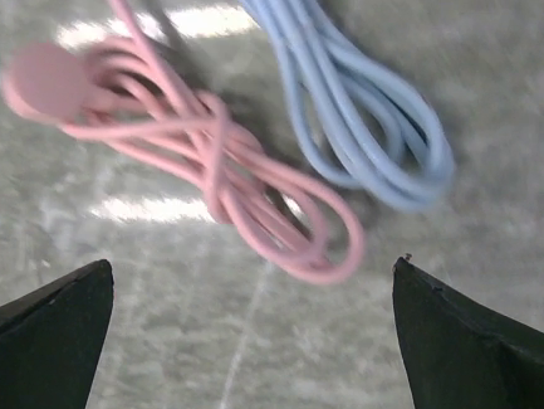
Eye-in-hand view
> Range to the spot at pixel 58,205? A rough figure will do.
about 30 cm
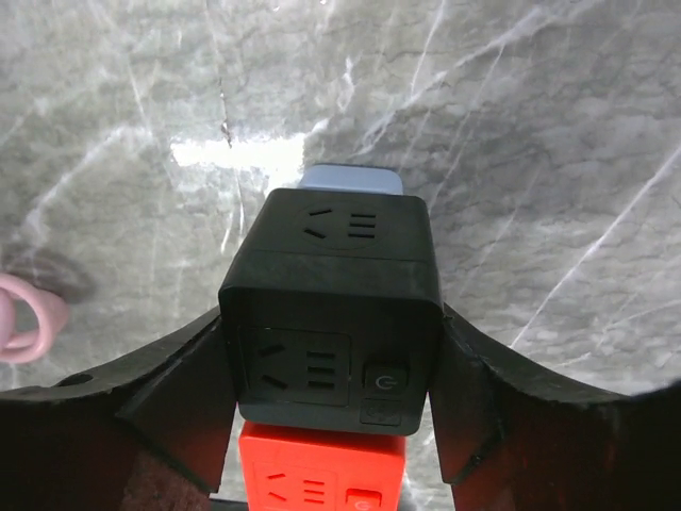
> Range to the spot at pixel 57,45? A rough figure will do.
about 17 cm
